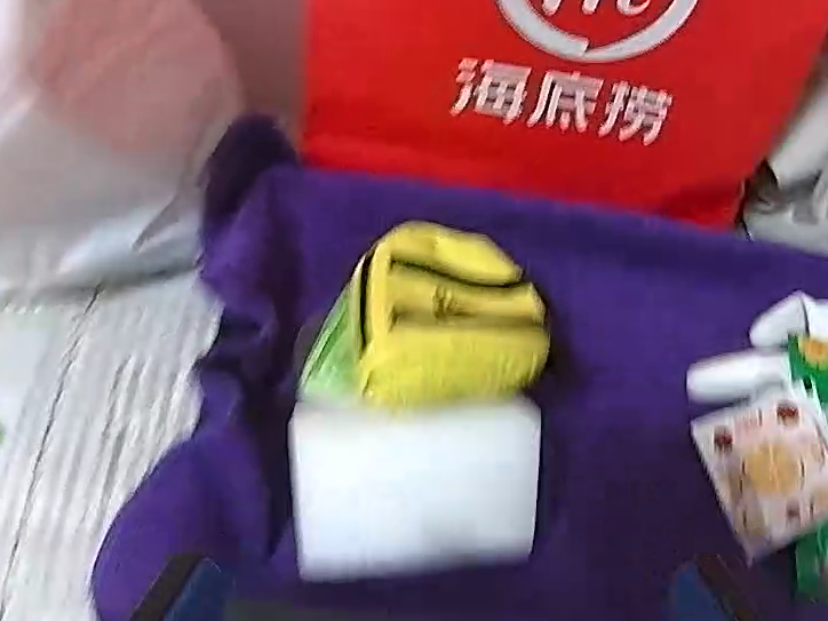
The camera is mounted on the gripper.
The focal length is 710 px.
Q1. Suppose the photo fades out column by column, beginning on the right. Is the purple cloth located at (574, 557) gone before the middle of the picture?
A1. Yes.

Q2. If the image is split into two equal columns numbered 0 and 1 from the left, which holds the purple cloth located at (574, 557), column 0 or column 1?
A2. Column 1.

